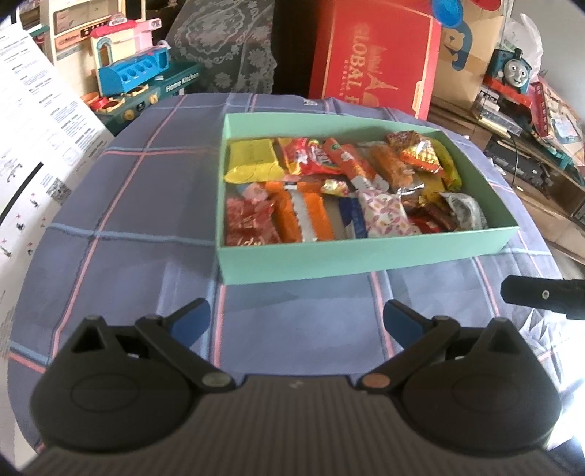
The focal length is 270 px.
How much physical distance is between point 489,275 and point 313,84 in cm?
62.8

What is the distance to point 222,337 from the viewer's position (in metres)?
0.21

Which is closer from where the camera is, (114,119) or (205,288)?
(205,288)

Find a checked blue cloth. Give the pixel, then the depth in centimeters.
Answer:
[128,227], 27.5 centimeters

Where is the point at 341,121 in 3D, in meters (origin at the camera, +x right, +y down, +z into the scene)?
(0.072, -0.174, 0.390)

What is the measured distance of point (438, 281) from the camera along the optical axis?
0.28m

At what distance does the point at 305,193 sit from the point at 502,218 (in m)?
0.29

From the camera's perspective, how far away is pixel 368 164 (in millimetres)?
384

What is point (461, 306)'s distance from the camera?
0.849ft

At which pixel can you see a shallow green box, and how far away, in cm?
(366, 253), 24.5 cm

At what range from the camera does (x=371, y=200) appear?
30.3 centimetres

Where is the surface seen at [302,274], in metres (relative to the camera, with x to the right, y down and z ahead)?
(0.008, 0.037, 0.254)

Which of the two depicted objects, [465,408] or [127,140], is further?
[127,140]

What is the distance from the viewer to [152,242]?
26.7 cm

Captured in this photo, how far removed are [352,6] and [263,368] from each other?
0.79m

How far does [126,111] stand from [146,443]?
782mm

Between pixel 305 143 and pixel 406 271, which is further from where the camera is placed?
pixel 305 143

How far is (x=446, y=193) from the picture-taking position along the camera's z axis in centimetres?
32.2

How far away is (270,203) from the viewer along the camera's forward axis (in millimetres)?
294
